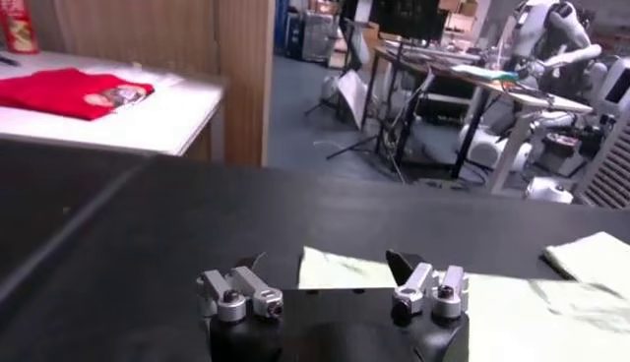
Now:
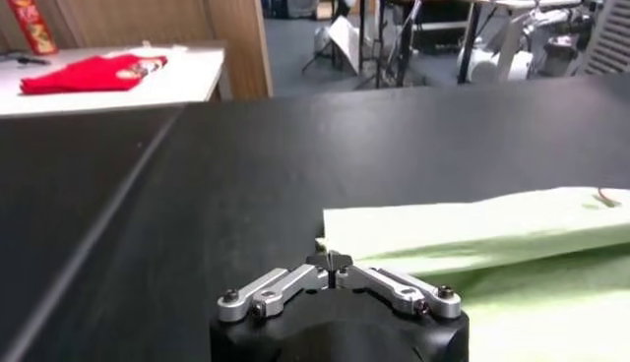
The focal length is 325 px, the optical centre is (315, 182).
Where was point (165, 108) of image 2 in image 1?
[125, 157]
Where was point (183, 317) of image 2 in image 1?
out of view
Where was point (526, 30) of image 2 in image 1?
[532, 124]
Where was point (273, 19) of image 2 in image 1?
[285, 58]
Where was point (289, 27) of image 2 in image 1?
[300, 69]
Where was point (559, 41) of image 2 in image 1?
[557, 138]
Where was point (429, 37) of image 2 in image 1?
[433, 107]
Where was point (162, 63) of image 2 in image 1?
[146, 93]
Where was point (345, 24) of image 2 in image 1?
[354, 78]
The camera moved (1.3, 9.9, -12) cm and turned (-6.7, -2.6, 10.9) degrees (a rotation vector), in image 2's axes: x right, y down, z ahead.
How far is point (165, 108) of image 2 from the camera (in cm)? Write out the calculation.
Same point in image 1: (125, 157)
Lens distortion: small
With the camera's turn undone = (125, 157) rotated by (6.7, 2.6, -10.9) degrees = (138, 154)
Parallax in y = 154 − 108 = 46 px
Pixels from centre = 154 − 182 = -28 px
Depth = (focal length × move down − pixels from centre × move ahead) ÷ parallax = (325 × 9.9 − (-28) × (-12)) ÷ 46 = (3217.5 − 336) ÷ 46 = 2881.5 ÷ 46 = 62.6 cm
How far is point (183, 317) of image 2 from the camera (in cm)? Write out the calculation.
Same point in image 1: out of view, so can't triangulate
Estimated depth ≈ 26.1 cm
